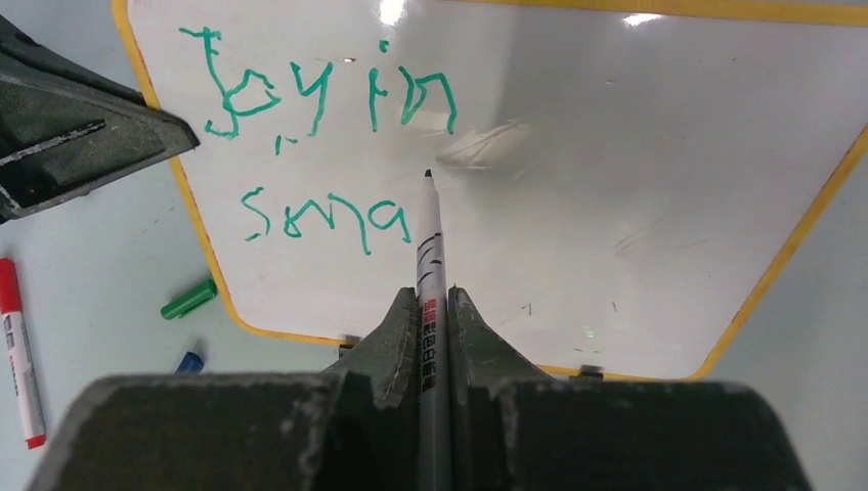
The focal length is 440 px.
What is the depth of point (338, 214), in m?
0.224
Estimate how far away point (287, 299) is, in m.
0.270
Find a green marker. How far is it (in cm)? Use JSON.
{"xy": [200, 296], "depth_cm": 31.5}
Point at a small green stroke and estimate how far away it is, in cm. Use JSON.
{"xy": [320, 84], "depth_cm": 18.2}
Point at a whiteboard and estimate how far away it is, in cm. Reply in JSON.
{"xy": [634, 138], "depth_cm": 17.9}
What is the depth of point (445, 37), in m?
0.164
